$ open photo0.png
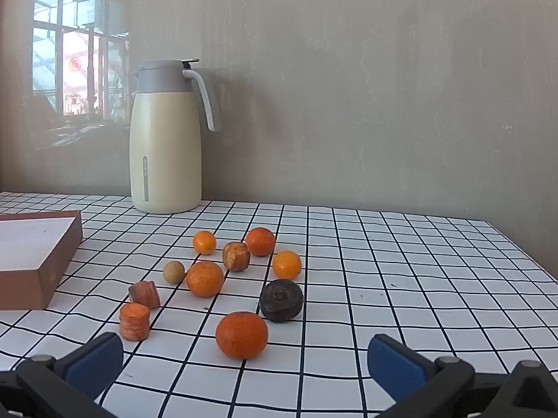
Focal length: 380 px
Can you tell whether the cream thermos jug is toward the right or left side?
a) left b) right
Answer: a) left
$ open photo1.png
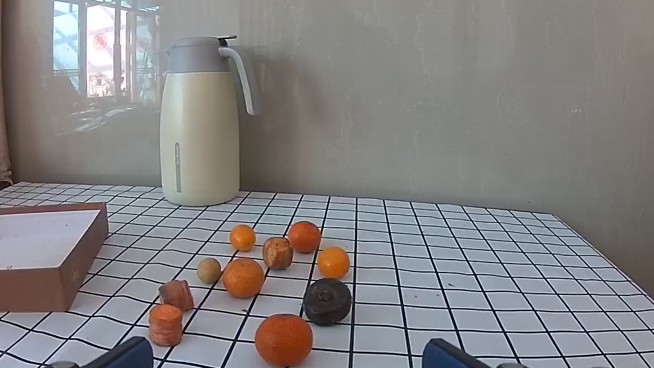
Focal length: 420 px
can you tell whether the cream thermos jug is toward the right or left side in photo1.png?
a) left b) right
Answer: a) left
